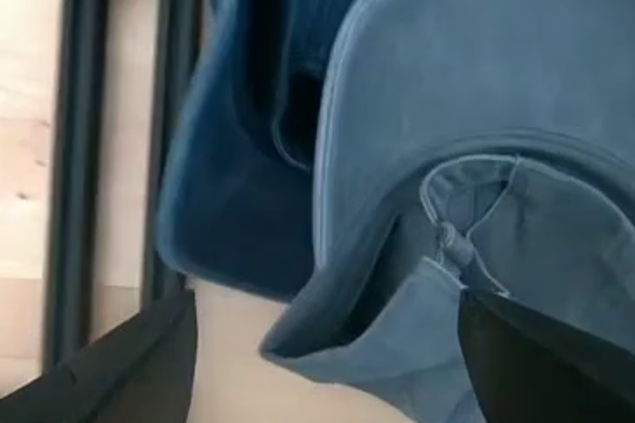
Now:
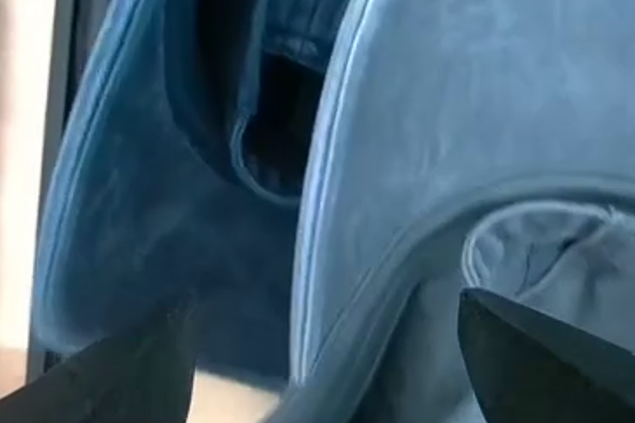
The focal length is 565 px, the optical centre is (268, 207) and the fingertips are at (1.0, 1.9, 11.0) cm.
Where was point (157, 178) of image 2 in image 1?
[230, 150]
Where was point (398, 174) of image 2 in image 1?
[376, 142]
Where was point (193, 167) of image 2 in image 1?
[248, 149]
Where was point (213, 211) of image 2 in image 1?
[261, 177]
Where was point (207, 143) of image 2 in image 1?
[258, 130]
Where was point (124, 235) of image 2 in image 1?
[210, 190]
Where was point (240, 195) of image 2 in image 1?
[278, 166]
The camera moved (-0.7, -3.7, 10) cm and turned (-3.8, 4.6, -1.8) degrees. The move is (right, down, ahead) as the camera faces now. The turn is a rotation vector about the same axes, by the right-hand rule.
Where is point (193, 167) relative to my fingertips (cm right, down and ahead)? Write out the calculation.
In image 1: (248, 149)
Lens distortion: small
Corrected for the turn = (248, 149) rotated by (3.8, -4.6, 1.8) degrees = (204, 109)
Disparity in y = 109 - 167 = -58 px
Pixels from centre = 109 - 207 = -98 px
Depth = (focal length * move down - pixels from centre * move ahead) / disparity = (565 * (-3.7) - (-98) * 10) / (-58) = (-2090.5 - (-980)) / (-58) = -1110.5 / (-58) = 19.1 cm
Right of the camera = (x - centre x) * depth / focal length = (193 - 268) * 19.1 / 565 = -2.5 cm
Down from the camera = (y - centre y) * depth / focal length = (167 - 207) * 19.1 / 565 = -1.4 cm
From the fingertips = (right, down, depth) - fingertips = (-2.5, -1.4, 19.1) - (1.0, 1.9, 11.0) = (-3.5, -3.3, 8.1) cm
Would the fingertips close on that exact spot? no
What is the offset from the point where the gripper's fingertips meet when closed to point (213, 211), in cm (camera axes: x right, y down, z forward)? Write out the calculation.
In image 1: (261, 177)
Lens distortion: small
Corrected for the turn = (261, 177) rotated by (3.8, -4.6, 1.8) degrees = (217, 138)
Disparity in y = 138 - 211 = -73 px
Pixels from centre = 138 - 207 = -69 px
Depth = (focal length * move down - pixels from centre * move ahead) / disparity = (565 * (-3.7) - (-69) * 10) / (-73) = (-2090.5 - (-690)) / (-73) = -1400.5 / (-73) = 19.2 cm
Right of the camera = (x - centre x) * depth / focal length = (213 - 268) * 19.2 / 565 = -1.9 cm
Down from the camera = (y - centre y) * depth / focal length = (211 - 207) * 19.2 / 565 = 0.1 cm
From the fingertips = (right, down, depth) - fingertips = (-1.9, 0.1, 19.2) - (1.0, 1.9, 11.0) = (-2.9, -1.8, 8.2) cm
Would the fingertips close on that exact spot? no
